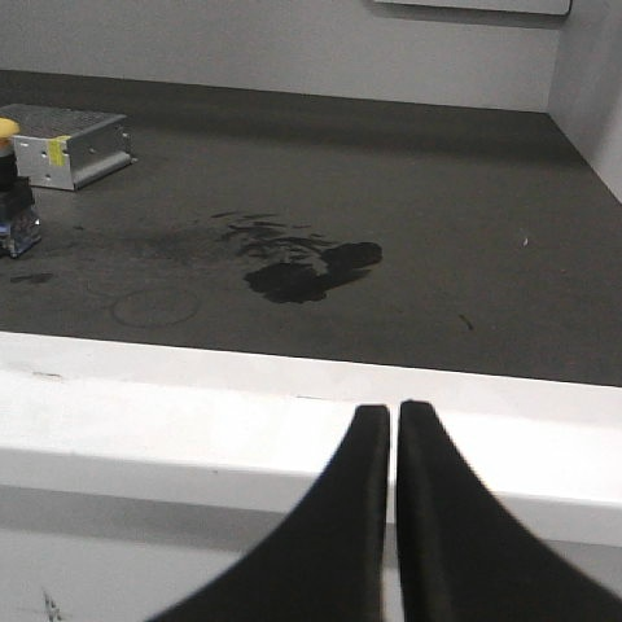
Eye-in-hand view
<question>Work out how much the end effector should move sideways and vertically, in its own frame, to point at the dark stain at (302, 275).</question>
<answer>Left 53 mm and down 62 mm.</answer>
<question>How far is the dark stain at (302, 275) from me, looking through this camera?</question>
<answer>About 394 mm.</answer>
